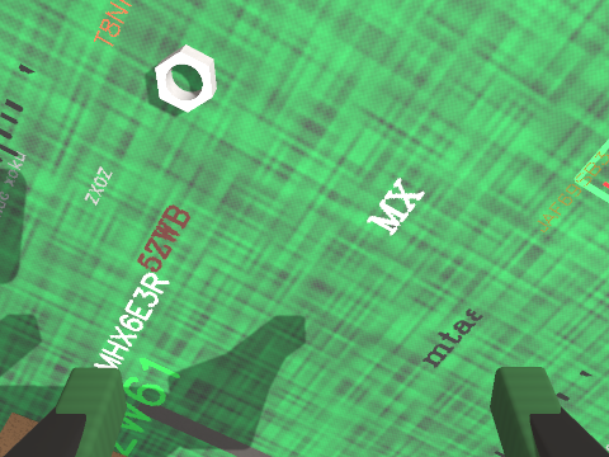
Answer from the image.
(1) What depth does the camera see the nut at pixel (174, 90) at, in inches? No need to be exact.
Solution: 7 inches.
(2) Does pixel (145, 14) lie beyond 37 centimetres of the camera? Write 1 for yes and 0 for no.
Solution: 0
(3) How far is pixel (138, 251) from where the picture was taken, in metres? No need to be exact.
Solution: 0.20 metres.
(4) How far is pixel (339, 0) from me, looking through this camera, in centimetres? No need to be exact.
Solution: 16 centimetres.
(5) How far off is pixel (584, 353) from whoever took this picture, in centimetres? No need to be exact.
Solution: 20 centimetres.
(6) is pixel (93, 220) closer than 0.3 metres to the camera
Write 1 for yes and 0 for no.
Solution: 1
